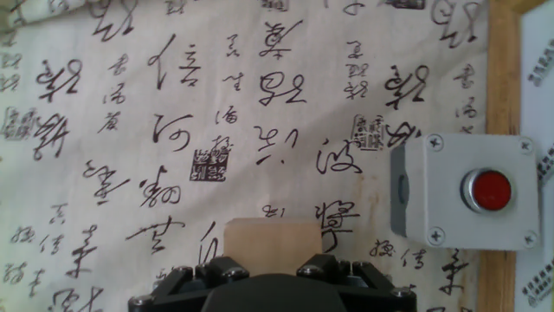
**How far does the camera sit from point (401, 42)?
A: 30 in
B: 64 in
C: 14 in**
C: 14 in

**What distance is point (357, 48) from the camera at?
A: 14 in
B: 3 in
C: 7 in**
A: 14 in

**How much distance separates the camera from point (23, 251)?
A: 21 in
B: 13 in
C: 8 in**
B: 13 in

**Distance of point (287, 135) from camera < 8 in?
A: Yes
B: No**
B: No

**Determine whether point (159, 265) is located at a distance greater than 9 in from the camera.
A: No
B: Yes**
B: Yes

**Checking: how far is point (48, 184) from my camera right now?
A: 1 in
B: 3 in
C: 13 in
D: 6 in**
C: 13 in

**how far between point (23, 251) and point (401, 42)
A: 7 in
B: 14 in
C: 1 in
D: 3 in**
B: 14 in

